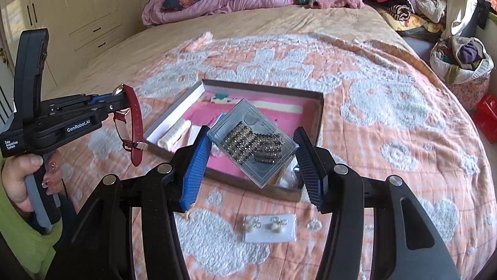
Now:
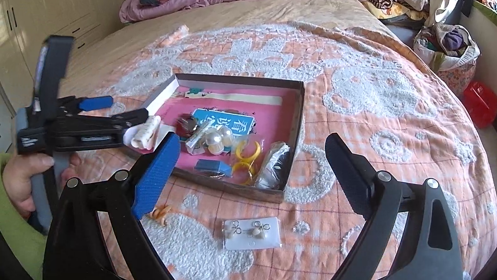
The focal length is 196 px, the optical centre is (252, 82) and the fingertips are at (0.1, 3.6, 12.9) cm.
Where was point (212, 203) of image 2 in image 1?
[235, 200]
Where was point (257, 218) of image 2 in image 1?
[275, 214]
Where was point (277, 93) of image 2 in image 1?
[298, 102]
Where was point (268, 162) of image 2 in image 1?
[288, 164]
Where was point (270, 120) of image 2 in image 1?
[291, 127]
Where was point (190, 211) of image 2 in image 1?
[214, 206]
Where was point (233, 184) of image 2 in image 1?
[256, 182]
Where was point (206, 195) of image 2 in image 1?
[229, 192]
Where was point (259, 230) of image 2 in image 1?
[277, 225]
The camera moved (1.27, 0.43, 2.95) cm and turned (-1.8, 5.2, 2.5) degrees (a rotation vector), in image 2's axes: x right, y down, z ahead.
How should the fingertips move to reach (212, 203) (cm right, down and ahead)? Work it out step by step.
Same point in image 1: (235, 200)
Lens distortion: too large to triangulate
Depth ≈ 21.7 cm
Right of the camera ≈ -5.2 cm
Down from the camera ≈ 15.8 cm
From the fingertips = (right, down, depth) − fingertips = (-5.2, 15.8, 21.7) − (0.1, 3.6, 12.9) = (-5.3, 12.2, 8.8) cm
If I closed now, would that point be between the fingertips? no
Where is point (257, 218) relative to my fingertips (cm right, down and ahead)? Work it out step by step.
Same point in image 1: (275, 214)
Lens distortion: significant, but it mostly cancels in the depth
Corrected for the turn = (275, 214) rotated by (1.8, -5.2, -2.5) degrees = (262, 204)
Shift in y = 204 − 218 = -14 px
Pixels from centre = 204 − 82 = 122 px
Depth = (focal length × move down − pixels from centre × move ahead) ÷ shift = (196 × 0.43 − 122 × 2.95) ÷ (-14) = (84.28 − 359.9) ÷ (-14) = -275.62 ÷ (-14) = 19.7 cm
Right of the camera ≈ 0.6 cm
Down from the camera ≈ 16.5 cm
From the fingertips = (right, down, depth) − fingertips = (0.6, 16.5, 19.7) − (0.1, 3.6, 12.9) = (0.5, 12.9, 6.8) cm
If I closed now, would that point be between the fingertips? no
